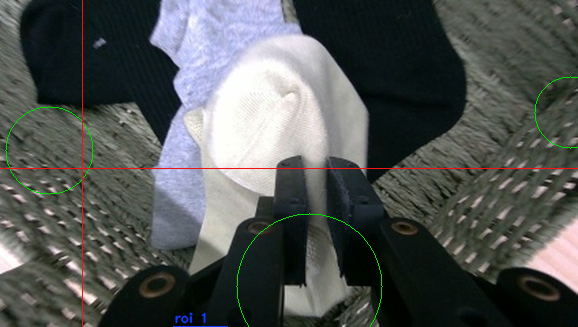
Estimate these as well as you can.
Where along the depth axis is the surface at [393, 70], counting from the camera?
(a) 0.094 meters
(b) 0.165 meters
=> b
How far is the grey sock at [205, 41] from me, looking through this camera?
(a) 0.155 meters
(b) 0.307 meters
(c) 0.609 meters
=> a
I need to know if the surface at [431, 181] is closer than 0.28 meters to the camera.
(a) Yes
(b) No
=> a
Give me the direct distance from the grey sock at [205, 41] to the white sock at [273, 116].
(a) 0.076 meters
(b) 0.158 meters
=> a
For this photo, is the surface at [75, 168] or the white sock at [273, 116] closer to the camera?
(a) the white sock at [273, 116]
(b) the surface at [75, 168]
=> a
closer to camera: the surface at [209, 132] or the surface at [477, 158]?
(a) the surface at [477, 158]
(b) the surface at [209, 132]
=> b
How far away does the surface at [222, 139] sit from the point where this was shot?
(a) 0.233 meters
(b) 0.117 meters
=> b
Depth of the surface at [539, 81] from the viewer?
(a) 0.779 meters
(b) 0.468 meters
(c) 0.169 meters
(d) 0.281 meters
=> c
